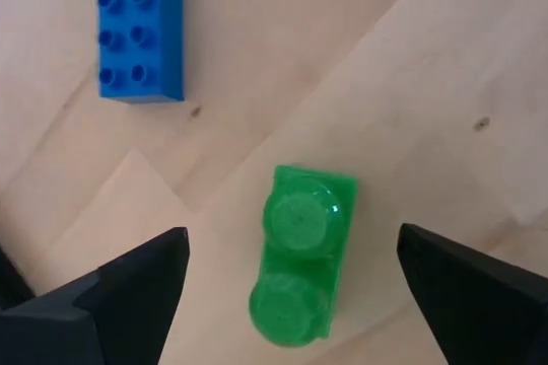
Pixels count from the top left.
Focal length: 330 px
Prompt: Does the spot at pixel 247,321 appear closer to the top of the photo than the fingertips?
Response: no

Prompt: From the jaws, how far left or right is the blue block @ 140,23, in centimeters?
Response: 6.1 centimeters left

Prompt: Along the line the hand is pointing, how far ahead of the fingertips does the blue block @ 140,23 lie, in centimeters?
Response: 5.2 centimeters

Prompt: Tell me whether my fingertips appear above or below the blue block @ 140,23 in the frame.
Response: below

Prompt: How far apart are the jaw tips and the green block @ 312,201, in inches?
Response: 0.6 inches

